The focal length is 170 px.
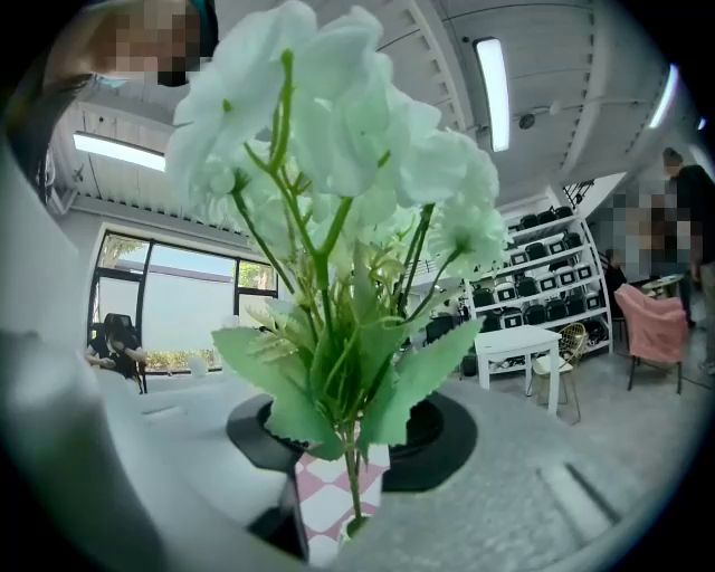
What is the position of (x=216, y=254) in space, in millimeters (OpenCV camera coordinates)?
(-2725, -542, 2754)

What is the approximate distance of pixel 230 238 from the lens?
2.68 metres

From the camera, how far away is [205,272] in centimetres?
253.4

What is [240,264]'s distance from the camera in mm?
3143

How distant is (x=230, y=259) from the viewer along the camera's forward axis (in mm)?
2977

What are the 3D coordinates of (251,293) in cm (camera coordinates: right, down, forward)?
(-216.0, 24.4, 322.8)

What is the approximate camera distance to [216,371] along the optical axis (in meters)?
2.28

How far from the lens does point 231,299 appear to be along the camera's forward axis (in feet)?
9.38

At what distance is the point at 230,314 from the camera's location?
109.34 inches

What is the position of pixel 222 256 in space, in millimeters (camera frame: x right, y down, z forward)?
(-2642, -508, 2864)

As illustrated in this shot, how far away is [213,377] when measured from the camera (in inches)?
80.13

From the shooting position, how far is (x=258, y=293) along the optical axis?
3.35 meters
